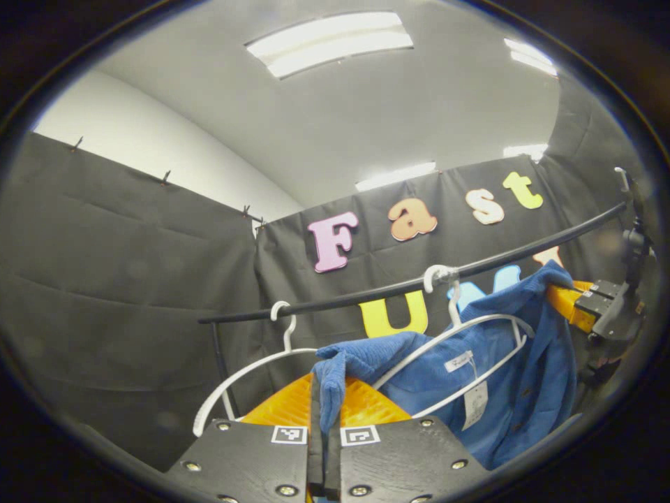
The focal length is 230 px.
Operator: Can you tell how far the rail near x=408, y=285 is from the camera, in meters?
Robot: 0.278 meters
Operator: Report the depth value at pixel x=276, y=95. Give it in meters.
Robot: 1.540 meters
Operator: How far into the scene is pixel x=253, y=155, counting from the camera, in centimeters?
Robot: 221.2 centimeters
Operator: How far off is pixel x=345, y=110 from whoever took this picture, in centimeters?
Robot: 178.6 centimeters
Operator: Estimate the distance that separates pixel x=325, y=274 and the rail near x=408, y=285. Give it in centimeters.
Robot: 84.1 centimeters
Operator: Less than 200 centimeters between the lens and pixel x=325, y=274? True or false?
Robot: true
